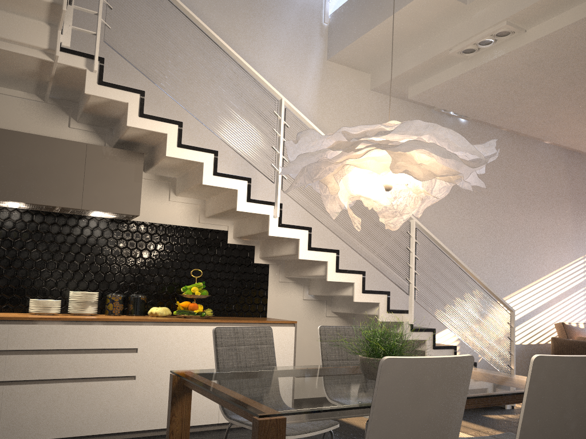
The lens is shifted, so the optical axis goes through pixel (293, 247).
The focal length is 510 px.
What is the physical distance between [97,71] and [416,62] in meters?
3.24

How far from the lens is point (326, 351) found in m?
3.33

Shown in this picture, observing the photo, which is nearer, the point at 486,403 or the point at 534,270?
the point at 486,403

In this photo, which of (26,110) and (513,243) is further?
(513,243)

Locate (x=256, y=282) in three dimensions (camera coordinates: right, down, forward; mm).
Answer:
(-365, 349, 5010)

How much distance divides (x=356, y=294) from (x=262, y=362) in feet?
5.77

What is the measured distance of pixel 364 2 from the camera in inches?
201

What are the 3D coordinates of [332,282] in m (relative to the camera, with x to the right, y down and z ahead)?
(0.38, 0.34, 4.93)

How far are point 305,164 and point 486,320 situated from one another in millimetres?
3553

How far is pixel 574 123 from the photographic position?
6.37 metres

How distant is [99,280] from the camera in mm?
4287

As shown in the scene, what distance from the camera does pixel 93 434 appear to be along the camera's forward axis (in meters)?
3.64

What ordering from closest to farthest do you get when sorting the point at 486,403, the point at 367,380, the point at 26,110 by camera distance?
the point at 486,403
the point at 367,380
the point at 26,110

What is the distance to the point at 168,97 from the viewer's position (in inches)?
185

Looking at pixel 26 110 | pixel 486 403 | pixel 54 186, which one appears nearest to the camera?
pixel 486 403

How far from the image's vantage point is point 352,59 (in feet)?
18.3

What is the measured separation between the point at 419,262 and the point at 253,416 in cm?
349

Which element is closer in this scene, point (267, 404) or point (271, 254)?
point (267, 404)

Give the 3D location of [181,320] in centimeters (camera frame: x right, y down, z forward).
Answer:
(-88, 58, 401)

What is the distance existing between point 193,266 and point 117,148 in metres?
1.23

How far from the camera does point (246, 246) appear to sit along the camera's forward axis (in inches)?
196

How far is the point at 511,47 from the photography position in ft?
15.2

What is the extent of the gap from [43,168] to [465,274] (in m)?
3.98
